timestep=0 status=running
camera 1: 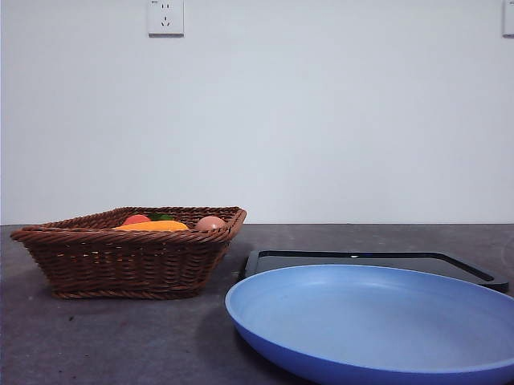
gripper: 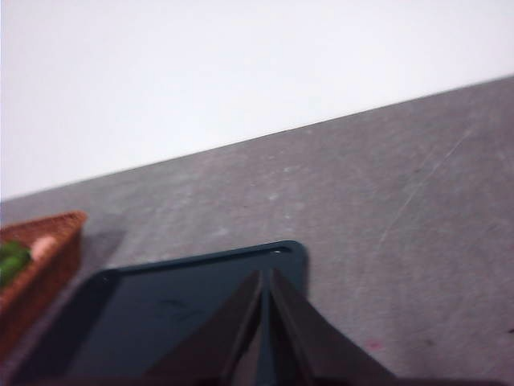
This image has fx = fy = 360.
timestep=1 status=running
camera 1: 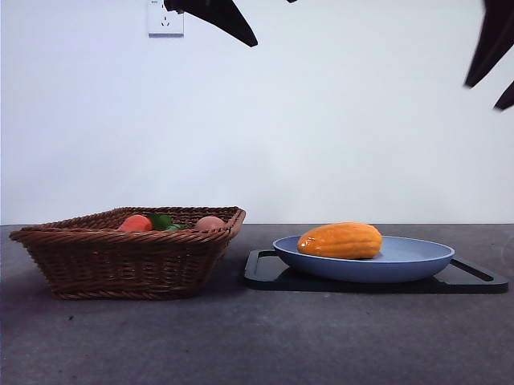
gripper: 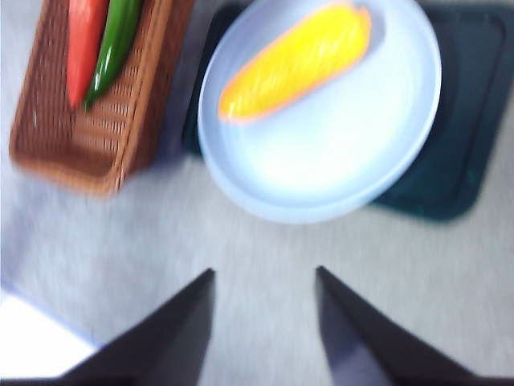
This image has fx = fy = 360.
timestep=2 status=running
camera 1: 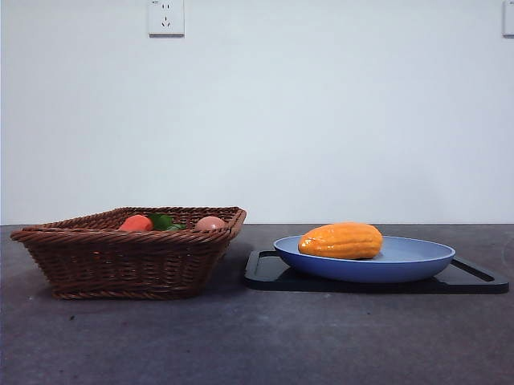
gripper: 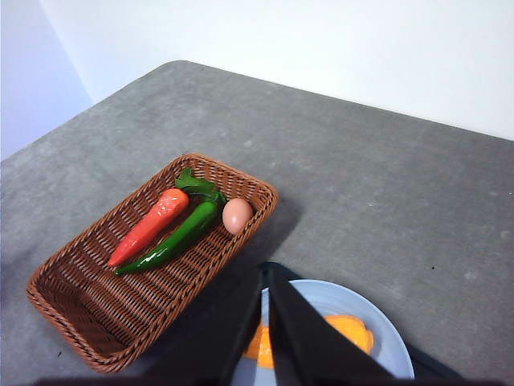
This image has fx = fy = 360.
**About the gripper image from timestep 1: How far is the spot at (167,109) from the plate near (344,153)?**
8.0 inches

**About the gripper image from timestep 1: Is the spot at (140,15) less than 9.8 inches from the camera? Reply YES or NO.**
NO

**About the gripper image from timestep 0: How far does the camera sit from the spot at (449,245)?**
Roughly 12.6 inches from the viewpoint.

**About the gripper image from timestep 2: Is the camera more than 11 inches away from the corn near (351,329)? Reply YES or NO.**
YES

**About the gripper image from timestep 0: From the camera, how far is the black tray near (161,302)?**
Approximately 14.2 inches.

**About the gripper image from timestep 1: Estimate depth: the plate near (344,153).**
11.4 inches, roughly.

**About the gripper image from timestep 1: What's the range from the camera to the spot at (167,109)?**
15.3 inches, roughly.

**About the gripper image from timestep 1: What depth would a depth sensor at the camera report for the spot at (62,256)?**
The spot at (62,256) sits about 17.4 inches away.

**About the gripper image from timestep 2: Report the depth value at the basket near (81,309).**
It's roughly 17.8 inches from the lens.

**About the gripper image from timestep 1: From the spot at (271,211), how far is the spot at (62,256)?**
Looks like 11.3 inches.

